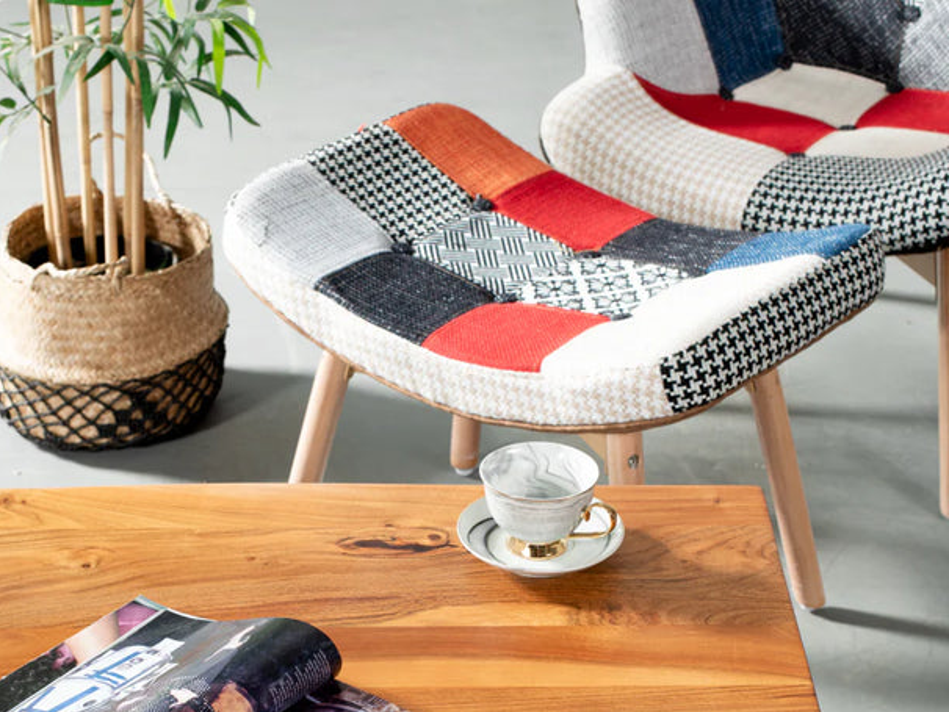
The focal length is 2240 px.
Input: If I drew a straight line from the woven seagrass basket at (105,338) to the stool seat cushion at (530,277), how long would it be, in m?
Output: 0.54
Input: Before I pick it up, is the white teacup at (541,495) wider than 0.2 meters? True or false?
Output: false
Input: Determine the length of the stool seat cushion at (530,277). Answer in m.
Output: 0.65
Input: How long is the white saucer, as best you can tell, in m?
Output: 0.13
